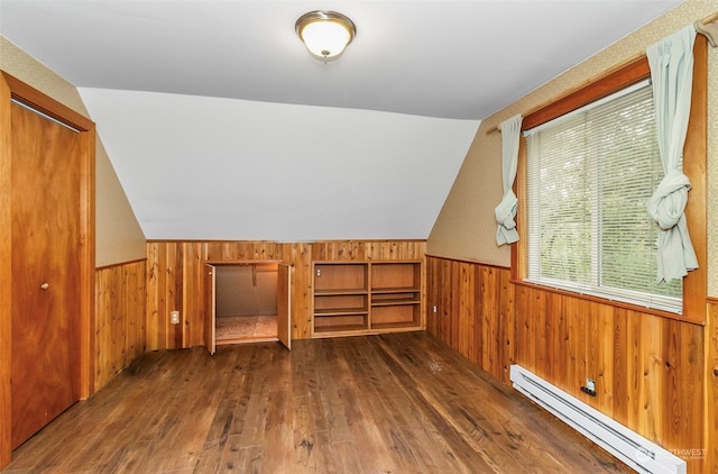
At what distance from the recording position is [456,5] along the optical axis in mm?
1634

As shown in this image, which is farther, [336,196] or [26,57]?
[336,196]

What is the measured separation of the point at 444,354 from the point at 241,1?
3472mm

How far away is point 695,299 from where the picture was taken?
1.61m

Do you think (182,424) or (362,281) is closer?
(182,424)

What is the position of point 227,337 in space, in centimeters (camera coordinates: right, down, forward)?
(-167, 127, 427)

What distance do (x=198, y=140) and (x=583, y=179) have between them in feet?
10.2

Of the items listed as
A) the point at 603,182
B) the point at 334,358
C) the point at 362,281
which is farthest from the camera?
the point at 362,281

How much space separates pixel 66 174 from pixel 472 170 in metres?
3.49

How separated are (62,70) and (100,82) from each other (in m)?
0.22

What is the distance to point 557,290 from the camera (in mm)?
2432

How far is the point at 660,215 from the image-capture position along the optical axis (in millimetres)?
1648

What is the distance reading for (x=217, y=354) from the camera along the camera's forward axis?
364 cm

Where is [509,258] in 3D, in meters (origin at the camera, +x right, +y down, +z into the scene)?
(1.30, 0.19, 2.90)

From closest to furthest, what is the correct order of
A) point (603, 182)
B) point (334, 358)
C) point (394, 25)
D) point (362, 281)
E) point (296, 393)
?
point (394, 25) → point (603, 182) → point (296, 393) → point (334, 358) → point (362, 281)

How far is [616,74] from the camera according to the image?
1.96 meters

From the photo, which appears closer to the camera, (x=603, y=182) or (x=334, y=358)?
(x=603, y=182)

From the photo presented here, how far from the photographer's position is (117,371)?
3092mm

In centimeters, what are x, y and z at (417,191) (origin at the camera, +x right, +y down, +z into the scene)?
(70, -54, 397)

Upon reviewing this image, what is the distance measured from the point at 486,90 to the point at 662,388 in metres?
2.22

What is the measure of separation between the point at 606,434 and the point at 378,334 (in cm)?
271

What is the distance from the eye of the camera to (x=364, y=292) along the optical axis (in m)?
4.41

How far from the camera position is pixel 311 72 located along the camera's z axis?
2.34 meters
